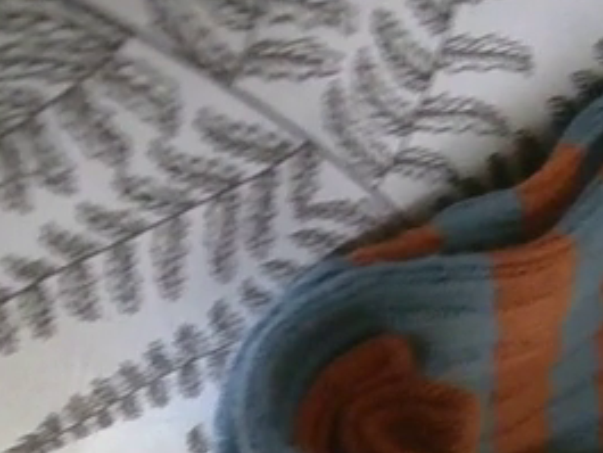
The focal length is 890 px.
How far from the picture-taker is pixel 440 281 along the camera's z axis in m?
0.100

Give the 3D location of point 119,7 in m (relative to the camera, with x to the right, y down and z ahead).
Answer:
(-0.014, -0.017, 0.070)

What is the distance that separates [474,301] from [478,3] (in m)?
0.034

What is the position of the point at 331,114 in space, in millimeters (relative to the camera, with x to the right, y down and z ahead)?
(3, -11, 88)

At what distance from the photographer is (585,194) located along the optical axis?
104mm

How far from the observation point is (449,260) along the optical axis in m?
0.099

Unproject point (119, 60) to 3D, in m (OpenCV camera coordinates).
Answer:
(-0.015, -0.013, 0.073)

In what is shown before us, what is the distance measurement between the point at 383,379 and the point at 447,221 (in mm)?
20

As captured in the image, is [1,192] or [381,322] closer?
[1,192]

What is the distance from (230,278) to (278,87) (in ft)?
0.074

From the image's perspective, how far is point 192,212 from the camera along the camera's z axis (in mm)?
87

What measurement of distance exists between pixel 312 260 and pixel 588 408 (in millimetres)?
56

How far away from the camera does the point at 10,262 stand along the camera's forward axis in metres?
0.079

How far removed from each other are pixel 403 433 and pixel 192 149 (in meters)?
0.045

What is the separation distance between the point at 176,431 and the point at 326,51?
0.165 feet

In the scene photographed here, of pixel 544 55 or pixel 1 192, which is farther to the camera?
pixel 544 55

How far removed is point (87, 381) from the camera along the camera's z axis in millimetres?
93

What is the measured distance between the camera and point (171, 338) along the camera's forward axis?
0.096 metres

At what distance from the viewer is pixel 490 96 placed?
99 mm

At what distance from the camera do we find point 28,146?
73mm
